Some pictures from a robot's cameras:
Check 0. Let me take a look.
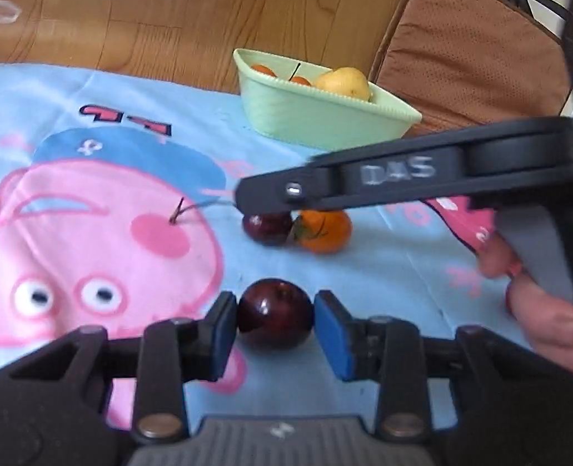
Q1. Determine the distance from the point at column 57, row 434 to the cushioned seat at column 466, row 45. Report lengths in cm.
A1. 58.2

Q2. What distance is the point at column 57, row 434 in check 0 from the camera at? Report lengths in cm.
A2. 5.2

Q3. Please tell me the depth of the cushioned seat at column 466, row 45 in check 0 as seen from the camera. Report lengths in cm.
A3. 47.9

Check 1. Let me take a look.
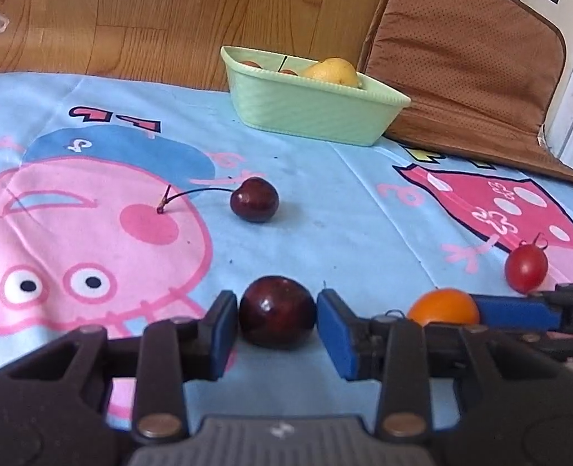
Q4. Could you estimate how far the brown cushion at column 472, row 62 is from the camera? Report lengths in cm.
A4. 51.0

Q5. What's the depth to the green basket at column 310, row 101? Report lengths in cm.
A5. 33.3

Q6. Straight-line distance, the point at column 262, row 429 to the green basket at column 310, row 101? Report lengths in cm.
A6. 30.8

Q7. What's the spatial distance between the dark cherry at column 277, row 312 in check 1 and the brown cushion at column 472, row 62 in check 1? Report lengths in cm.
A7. 52.2

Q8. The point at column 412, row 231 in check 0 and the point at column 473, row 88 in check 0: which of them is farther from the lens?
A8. point at column 473, row 88 in check 0

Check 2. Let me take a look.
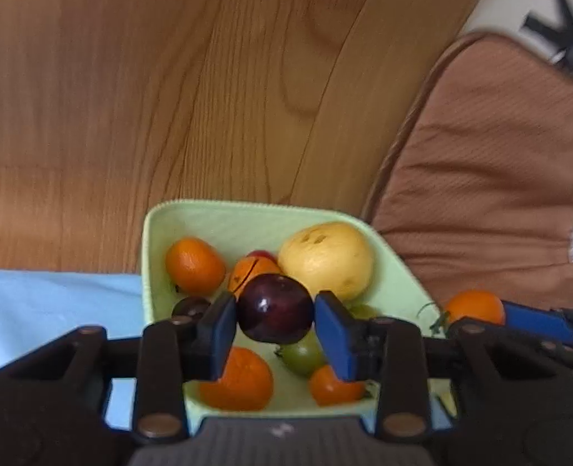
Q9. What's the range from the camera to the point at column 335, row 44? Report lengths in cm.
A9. 24.9

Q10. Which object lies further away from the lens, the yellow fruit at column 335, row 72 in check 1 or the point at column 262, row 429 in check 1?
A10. yellow fruit at column 335, row 72 in check 1

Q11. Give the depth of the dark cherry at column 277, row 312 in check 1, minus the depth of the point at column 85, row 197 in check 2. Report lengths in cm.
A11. -12.2

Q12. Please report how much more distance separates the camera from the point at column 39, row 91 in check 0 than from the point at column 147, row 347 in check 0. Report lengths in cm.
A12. 21.5

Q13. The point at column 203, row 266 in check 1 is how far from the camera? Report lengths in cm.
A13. 19.0

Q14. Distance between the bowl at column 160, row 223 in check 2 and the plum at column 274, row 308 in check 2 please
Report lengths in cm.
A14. 14.1

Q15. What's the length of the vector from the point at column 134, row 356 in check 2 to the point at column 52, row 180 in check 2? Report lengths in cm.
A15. 21.6

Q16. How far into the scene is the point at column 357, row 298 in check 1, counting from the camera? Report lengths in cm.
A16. 19.6

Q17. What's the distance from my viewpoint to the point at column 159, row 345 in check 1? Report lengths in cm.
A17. 9.0

